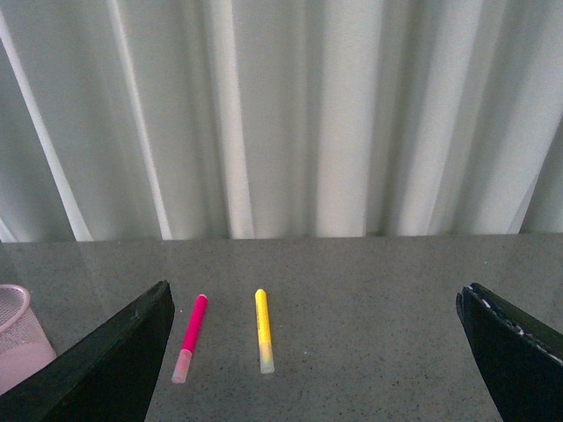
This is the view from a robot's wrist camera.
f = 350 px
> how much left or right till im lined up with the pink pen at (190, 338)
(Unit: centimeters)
About 12.4 centimeters to the left, I think.
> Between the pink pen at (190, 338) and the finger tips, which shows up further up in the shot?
In the shot, the finger tips appear further up.
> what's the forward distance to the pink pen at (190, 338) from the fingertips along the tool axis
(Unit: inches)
Roughly 8.9 inches ahead of the tips.
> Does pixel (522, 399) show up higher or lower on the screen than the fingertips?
In the photo, pixel (522, 399) appears lower than the fingertips.
